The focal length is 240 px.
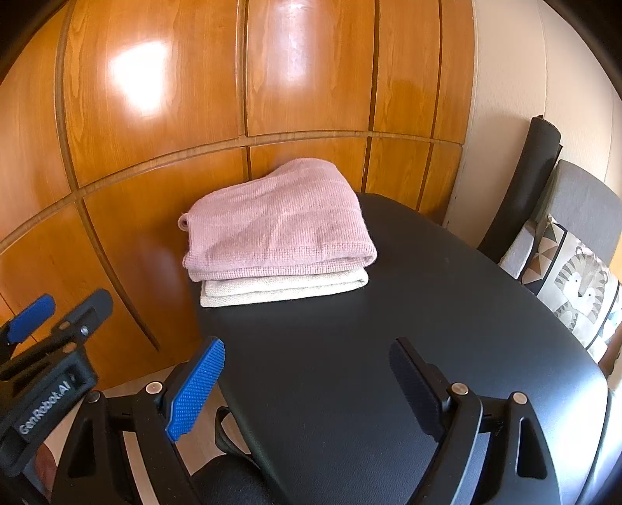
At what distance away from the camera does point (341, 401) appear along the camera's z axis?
219 mm

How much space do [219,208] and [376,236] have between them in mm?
278

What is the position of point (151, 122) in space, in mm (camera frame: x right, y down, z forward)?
(-281, -273, 306)

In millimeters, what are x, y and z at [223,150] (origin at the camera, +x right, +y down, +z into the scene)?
(-165, -245, 416)

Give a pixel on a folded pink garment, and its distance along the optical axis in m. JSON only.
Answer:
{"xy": [280, 229], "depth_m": 0.306}

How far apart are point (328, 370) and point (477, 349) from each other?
0.634 feet

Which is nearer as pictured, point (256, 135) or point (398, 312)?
point (398, 312)

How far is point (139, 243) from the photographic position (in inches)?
17.12

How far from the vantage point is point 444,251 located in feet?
1.258

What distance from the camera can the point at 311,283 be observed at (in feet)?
1.037

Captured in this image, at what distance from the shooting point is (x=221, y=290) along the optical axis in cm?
30.0

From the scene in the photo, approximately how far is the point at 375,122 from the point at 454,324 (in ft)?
1.775

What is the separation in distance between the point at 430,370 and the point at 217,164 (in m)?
0.492

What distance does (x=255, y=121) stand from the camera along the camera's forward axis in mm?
404

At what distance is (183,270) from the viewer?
53.6 cm

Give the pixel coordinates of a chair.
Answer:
(583, 202)

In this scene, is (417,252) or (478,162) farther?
(478,162)

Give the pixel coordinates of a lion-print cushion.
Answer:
(579, 284)

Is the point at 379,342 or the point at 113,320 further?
the point at 113,320

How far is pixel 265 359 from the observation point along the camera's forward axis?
259 mm
